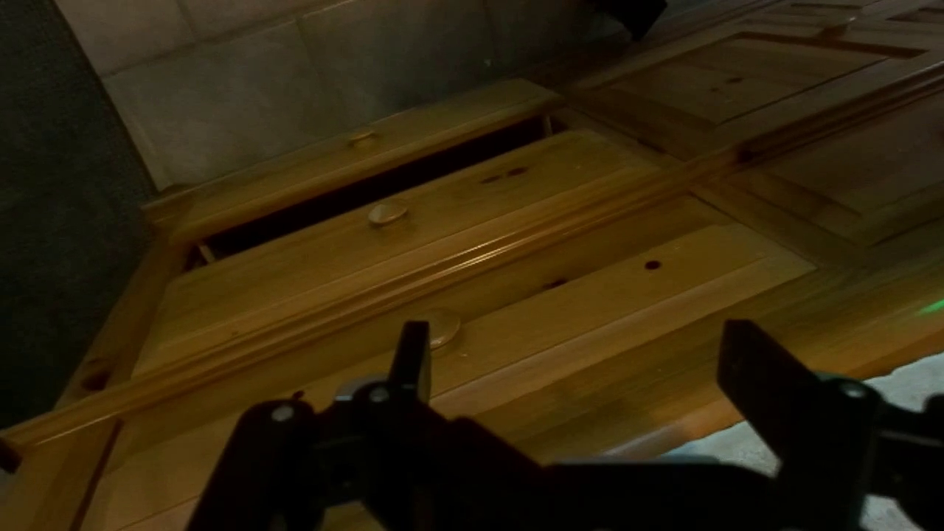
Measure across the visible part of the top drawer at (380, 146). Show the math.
Real size ≈ 52.2 cm
Edge pixels: (177, 220), (542, 88)
Size in the image = sqrt((542 - 177)^2 + (220 - 88)^2) = 388 px
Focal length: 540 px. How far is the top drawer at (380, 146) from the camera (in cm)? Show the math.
Distance from the camera = focal length * real size / size in the image = 540 * 52.2 / 388 = 72.6 cm
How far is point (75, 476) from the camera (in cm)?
39.2
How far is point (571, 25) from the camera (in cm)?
97.6
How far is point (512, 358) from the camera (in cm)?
37.1
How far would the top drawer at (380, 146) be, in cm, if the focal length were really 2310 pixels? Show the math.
Distance from the camera = focal length * real size / size in the image = 2310 * 52.2 / 388 = 310.8 cm
